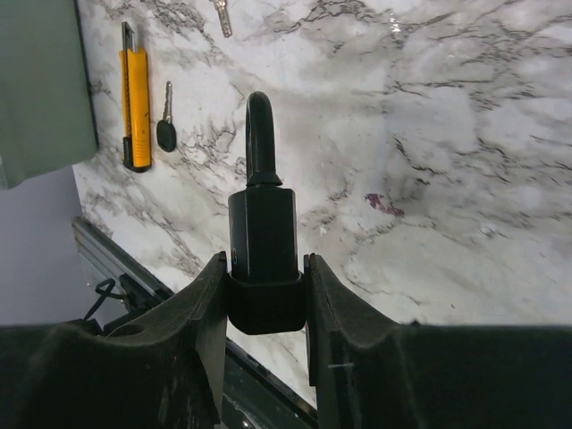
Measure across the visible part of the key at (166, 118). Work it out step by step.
Actual size ≈ 6.1 cm
Edge pixels: (166, 83), (166, 151)
Size in pixels = 151 - 83 = 68 px
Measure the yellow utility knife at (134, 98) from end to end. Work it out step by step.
Actual size ≈ 13.1 cm
Edge pixels: (133, 32), (137, 171)
Size in pixels = sqrt((137 - 133)^2 + (171 - 32)^2) = 139 px
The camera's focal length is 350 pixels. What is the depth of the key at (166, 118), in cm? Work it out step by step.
Depth = focal length * actual size / size in pixels = 350 * 6.1 / 68 = 31.4 cm
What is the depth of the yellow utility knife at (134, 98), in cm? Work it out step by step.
Depth = focal length * actual size / size in pixels = 350 * 13.1 / 139 = 33.0 cm
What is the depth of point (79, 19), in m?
0.380
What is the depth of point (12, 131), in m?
0.355
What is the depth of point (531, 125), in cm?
14.2
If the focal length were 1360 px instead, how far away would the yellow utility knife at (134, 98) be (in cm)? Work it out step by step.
Depth = focal length * actual size / size in pixels = 1360 * 13.1 / 139 = 128.2 cm
